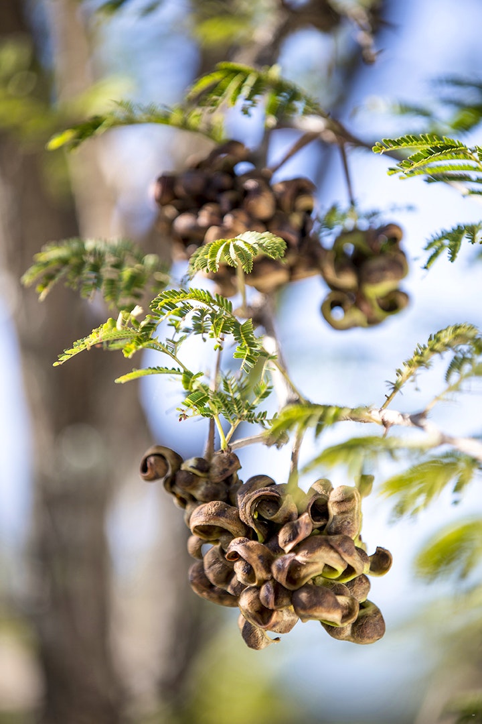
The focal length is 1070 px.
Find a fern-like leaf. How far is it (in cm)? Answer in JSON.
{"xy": [98, 270], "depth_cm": 38.0}
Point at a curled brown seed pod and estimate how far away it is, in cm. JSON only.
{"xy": [361, 626], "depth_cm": 30.0}
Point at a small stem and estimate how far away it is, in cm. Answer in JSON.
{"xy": [294, 461], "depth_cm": 29.9}
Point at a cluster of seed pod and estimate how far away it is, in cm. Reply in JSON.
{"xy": [274, 548], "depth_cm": 29.4}
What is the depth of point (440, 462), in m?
0.311
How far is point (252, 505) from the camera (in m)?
0.295
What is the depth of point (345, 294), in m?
0.388
